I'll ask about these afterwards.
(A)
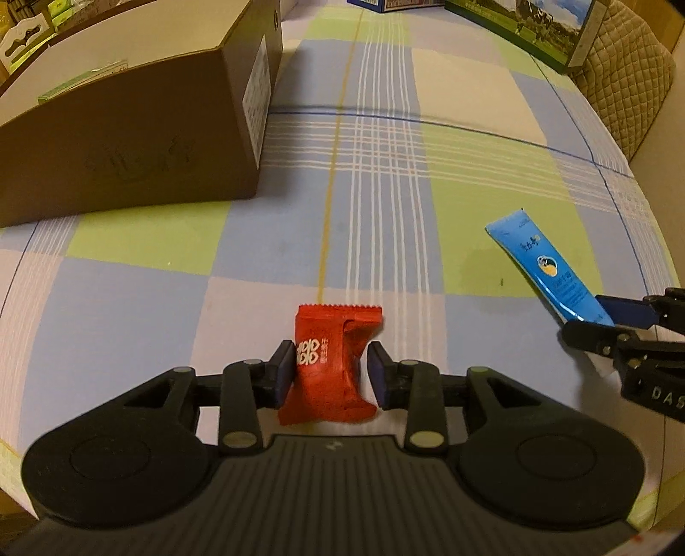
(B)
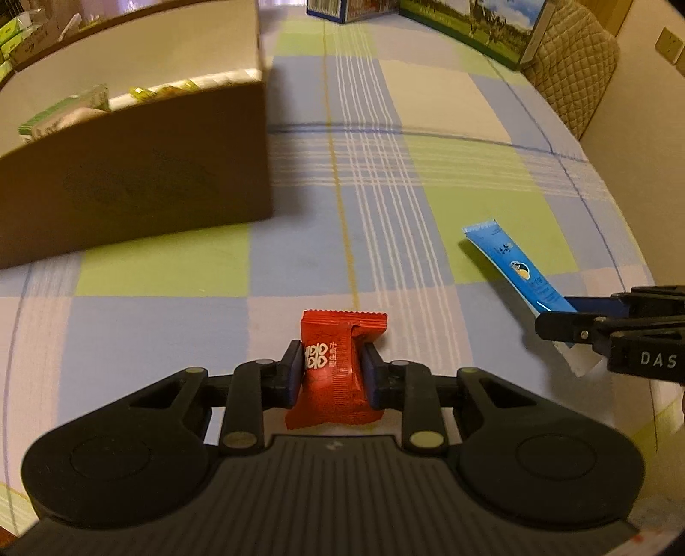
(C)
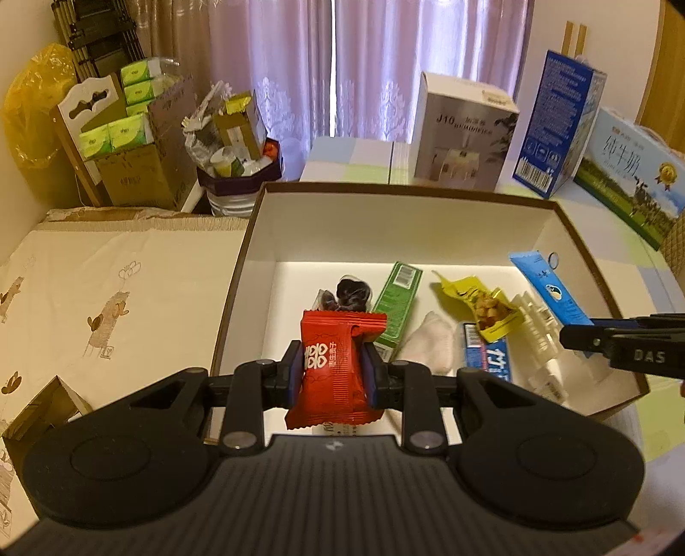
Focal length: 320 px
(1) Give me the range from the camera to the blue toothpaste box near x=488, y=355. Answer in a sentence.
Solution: In this image, the depth of the blue toothpaste box near x=488, y=355 is roughly 26.8 cm.
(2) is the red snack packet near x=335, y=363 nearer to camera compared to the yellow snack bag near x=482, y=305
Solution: Yes
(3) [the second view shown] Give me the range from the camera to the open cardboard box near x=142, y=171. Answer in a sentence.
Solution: The camera is separated from the open cardboard box near x=142, y=171 by 15.5 cm.
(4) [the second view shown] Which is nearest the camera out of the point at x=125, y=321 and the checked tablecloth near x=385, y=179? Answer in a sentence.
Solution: Measured from the camera, the closer of the point at x=125, y=321 and the checked tablecloth near x=385, y=179 is the point at x=125, y=321.
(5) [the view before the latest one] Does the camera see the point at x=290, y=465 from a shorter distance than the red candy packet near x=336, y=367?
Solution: Yes
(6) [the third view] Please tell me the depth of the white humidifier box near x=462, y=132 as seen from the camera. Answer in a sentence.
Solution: Looking through the camera, the white humidifier box near x=462, y=132 is about 37.3 cm away.
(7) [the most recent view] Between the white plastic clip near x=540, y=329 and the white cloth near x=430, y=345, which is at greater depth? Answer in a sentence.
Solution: When the white plastic clip near x=540, y=329 and the white cloth near x=430, y=345 are compared by camera distance, the farther is the white plastic clip.
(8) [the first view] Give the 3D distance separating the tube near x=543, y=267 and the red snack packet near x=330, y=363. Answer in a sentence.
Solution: The distance from the tube near x=543, y=267 to the red snack packet near x=330, y=363 is 15.7 cm.
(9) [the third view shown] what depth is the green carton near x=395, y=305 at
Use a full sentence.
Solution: The camera's distance to the green carton near x=395, y=305 comes out to 25.8 cm.
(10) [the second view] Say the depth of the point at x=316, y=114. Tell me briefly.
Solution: The point at x=316, y=114 sits 29.2 cm from the camera.
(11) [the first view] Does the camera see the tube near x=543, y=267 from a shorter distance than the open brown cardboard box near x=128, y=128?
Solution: No
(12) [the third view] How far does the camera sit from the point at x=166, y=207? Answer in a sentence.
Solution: The estimated depth of the point at x=166, y=207 from the camera is 93.1 cm.
